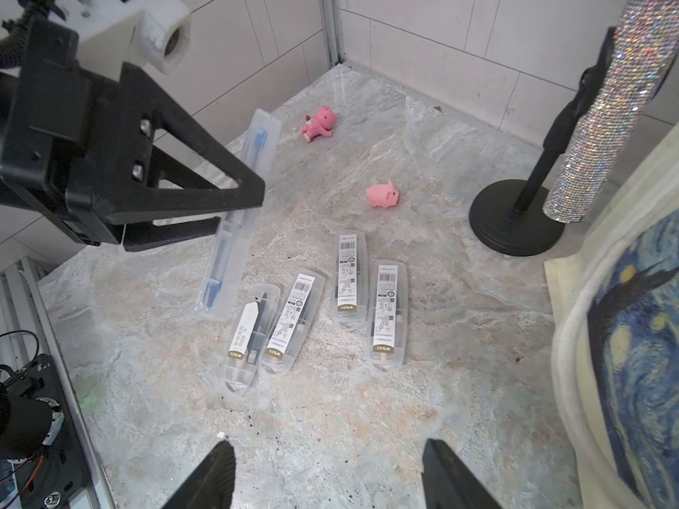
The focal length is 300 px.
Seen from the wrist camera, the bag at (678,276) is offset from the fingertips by 21 cm right.
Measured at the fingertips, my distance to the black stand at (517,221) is 40 cm.
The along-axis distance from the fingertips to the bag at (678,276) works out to 10 cm.
